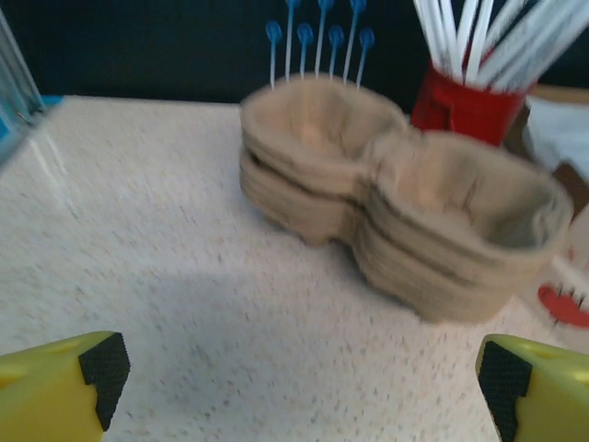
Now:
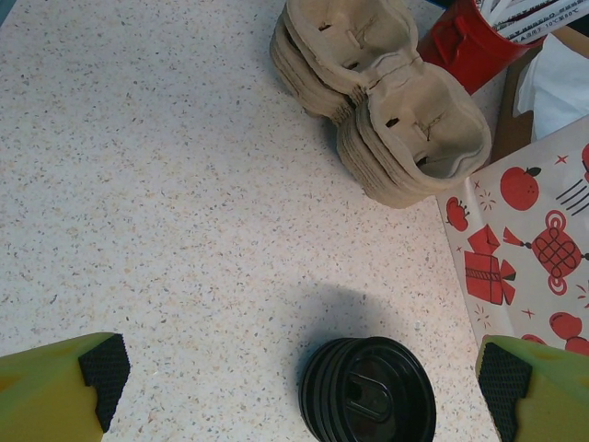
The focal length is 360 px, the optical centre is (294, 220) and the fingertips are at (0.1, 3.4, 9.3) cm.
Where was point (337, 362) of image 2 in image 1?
out of view
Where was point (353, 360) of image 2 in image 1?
out of view
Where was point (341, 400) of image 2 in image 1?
out of view
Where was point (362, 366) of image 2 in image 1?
out of view
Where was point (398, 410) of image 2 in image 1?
out of view
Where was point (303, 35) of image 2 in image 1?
[269, 142]
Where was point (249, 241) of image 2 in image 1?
out of view
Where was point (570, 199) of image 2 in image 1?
out of view
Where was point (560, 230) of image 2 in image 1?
out of view
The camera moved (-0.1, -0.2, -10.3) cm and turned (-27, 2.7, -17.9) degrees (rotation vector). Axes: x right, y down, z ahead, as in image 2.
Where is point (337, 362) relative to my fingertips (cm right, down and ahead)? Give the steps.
In image 1: out of view, so can't triangulate
Depth ≈ 27.1 cm
Right of the camera = (x - centre x) × depth / focal length = (337 - 294) × 27.1 / 360 = 3.2 cm
Down from the camera = (y - centre y) × depth / focal length = (362 - 220) × 27.1 / 360 = 10.7 cm
Offset = (right, down, depth) - fingertips = (3.2, 10.7, 27.1) - (0.1, 3.4, 9.3) = (3.1, 7.3, 17.8) cm
Is that point where the fingertips would close? no
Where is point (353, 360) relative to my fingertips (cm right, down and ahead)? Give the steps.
In image 1: out of view, so can't triangulate
Depth ≈ 27.1 cm
Right of the camera = (x - centre x) × depth / focal length = (353 - 294) × 27.1 / 360 = 4.4 cm
Down from the camera = (y - centre y) × depth / focal length = (360 - 220) × 27.1 / 360 = 10.5 cm
Offset = (right, down, depth) - fingertips = (4.4, 10.5, 27.1) - (0.1, 3.4, 9.3) = (4.3, 7.1, 17.8) cm
Is that point where the fingertips would close? no
